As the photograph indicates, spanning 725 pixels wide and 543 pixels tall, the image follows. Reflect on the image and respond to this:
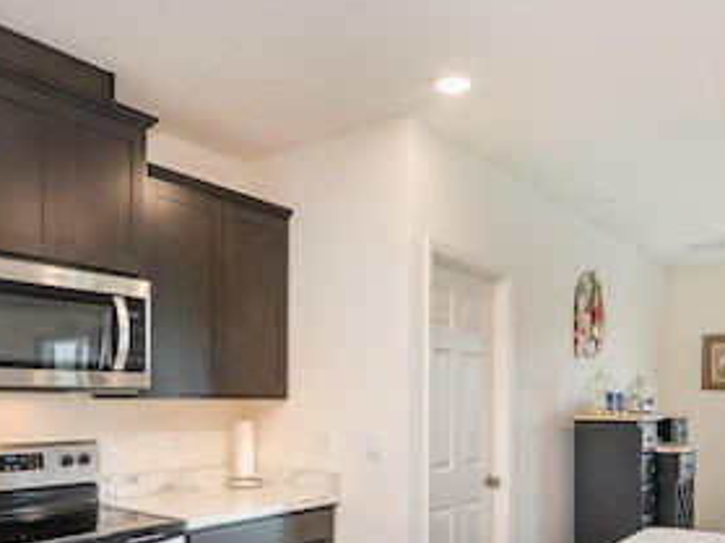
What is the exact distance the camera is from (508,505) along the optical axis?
3657 millimetres

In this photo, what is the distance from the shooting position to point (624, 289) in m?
5.86

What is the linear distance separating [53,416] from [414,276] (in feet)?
5.40

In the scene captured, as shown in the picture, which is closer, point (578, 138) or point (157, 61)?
point (157, 61)

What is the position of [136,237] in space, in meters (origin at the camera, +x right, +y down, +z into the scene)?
(-0.87, -0.11, 2.59)

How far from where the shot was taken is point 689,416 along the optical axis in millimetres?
6521

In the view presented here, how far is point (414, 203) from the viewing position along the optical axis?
3.15 metres

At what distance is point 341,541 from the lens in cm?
300

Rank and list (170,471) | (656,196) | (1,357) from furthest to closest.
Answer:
(656,196) → (170,471) → (1,357)

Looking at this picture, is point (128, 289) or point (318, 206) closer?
point (128, 289)

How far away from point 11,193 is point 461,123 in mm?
1976

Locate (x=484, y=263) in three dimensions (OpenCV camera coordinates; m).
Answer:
(0.61, -0.01, 3.66)

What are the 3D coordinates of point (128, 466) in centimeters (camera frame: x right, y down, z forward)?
(-106, 88, 290)

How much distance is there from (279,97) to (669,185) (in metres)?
2.52

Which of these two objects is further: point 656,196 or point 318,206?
point 656,196

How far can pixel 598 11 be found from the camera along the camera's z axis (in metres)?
2.45

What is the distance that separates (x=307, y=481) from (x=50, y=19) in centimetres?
214

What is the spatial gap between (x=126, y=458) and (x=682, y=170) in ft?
10.8

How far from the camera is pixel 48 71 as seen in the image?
253cm

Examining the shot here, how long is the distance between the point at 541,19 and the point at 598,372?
3360 millimetres

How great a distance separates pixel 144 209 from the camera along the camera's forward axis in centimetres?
268

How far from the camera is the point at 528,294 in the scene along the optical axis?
416cm

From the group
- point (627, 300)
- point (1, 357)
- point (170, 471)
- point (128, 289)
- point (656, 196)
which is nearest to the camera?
point (1, 357)
